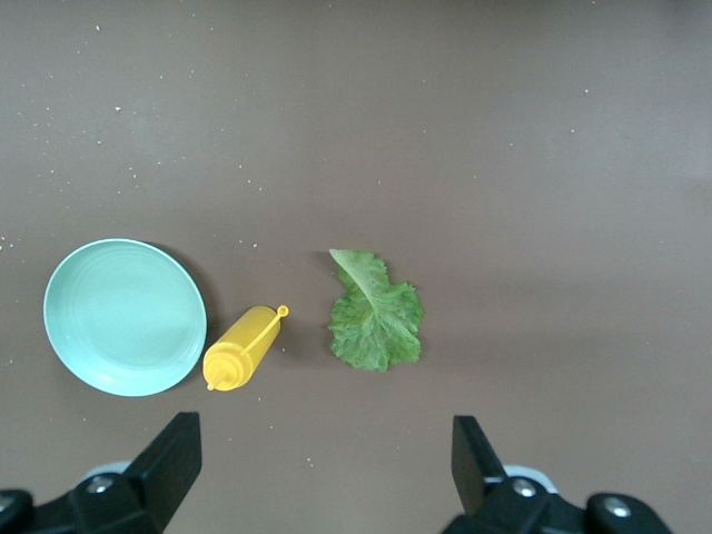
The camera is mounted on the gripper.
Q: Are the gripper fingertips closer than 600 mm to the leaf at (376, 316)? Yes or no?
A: yes
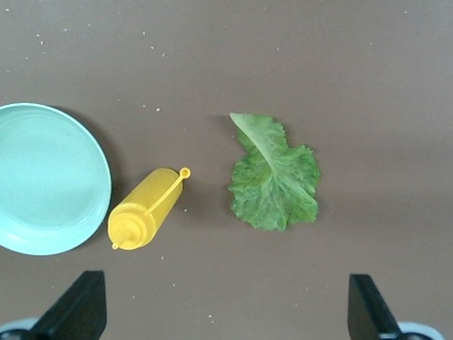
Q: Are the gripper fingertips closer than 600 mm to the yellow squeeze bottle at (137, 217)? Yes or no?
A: yes
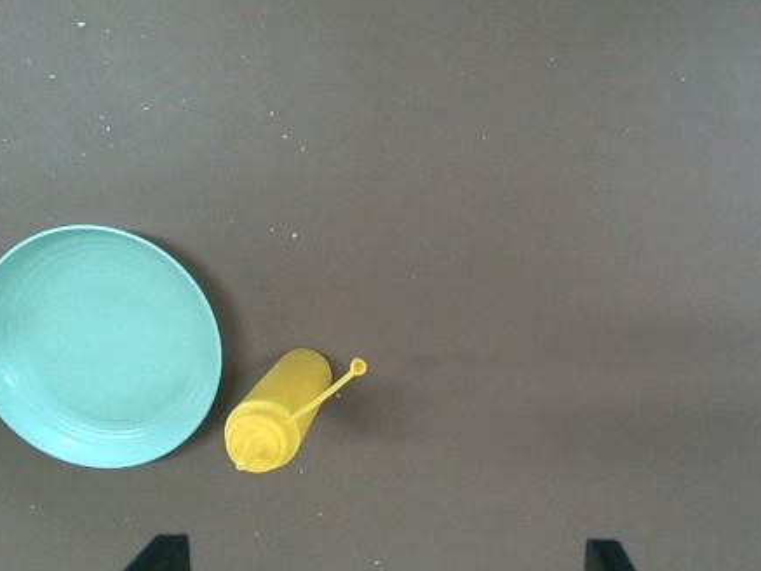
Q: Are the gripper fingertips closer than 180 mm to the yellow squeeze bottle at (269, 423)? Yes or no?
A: no
